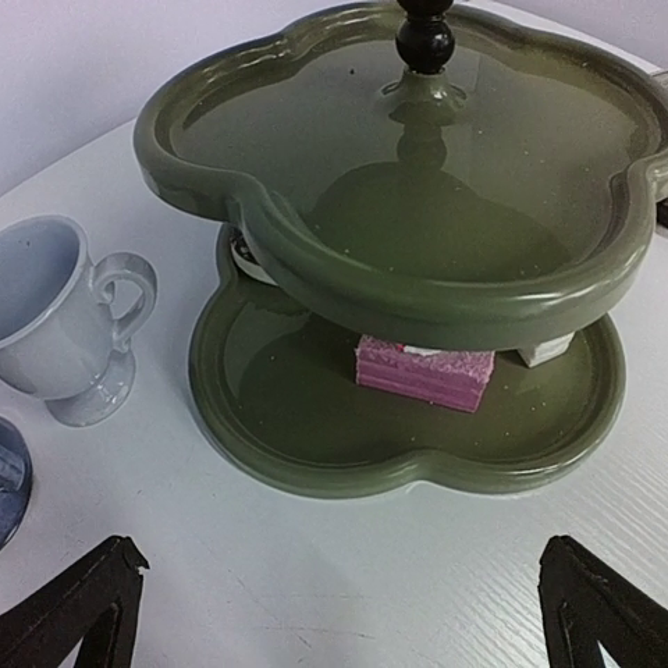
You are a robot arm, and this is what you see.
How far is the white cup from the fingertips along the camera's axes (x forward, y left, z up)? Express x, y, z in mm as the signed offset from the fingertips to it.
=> (136, 180, 66)
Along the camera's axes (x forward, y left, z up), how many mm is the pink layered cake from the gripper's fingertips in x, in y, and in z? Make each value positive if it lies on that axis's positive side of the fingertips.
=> (133, -46, 28)
